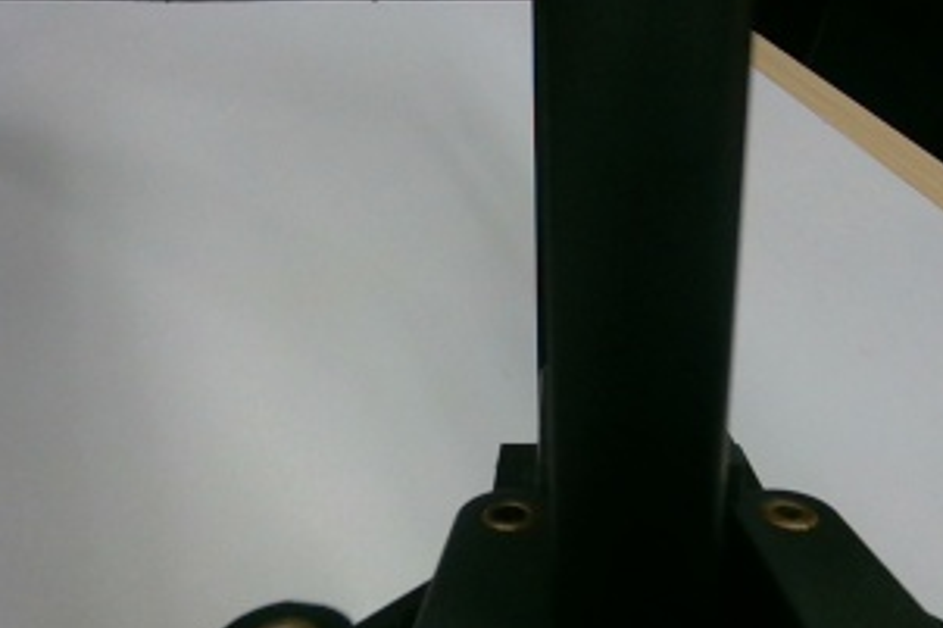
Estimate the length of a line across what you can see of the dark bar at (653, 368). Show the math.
Physical size ~ 1.4 cm
Edge pixels: (544, 368), (729, 368)
Size in pixels = 729 - 544 = 185 px
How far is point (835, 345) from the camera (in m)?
0.295
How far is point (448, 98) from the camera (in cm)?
37.9
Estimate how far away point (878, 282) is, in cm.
33.2
